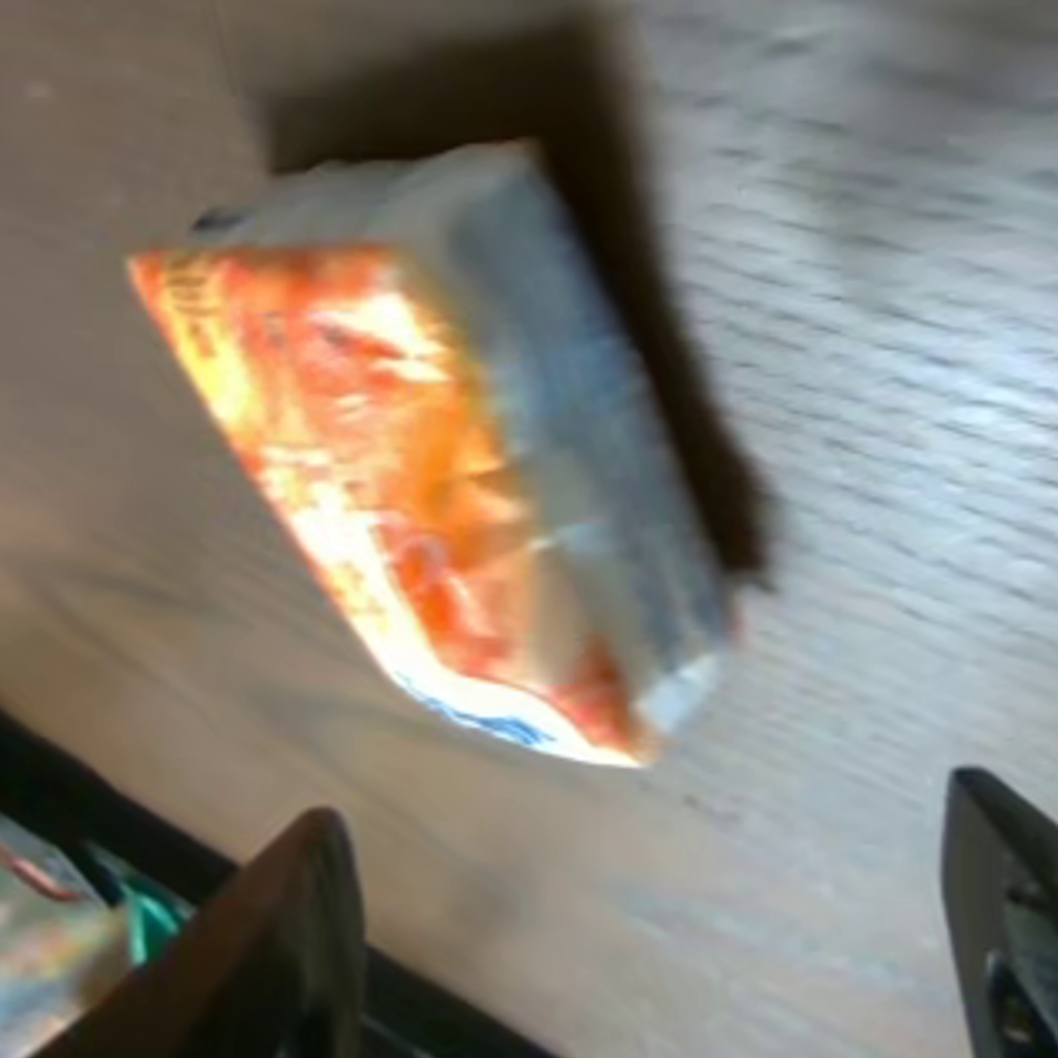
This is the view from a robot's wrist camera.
Q: Exceeds 2 centimetres in width: the crinkled orange packet? Yes or no?
A: Yes.
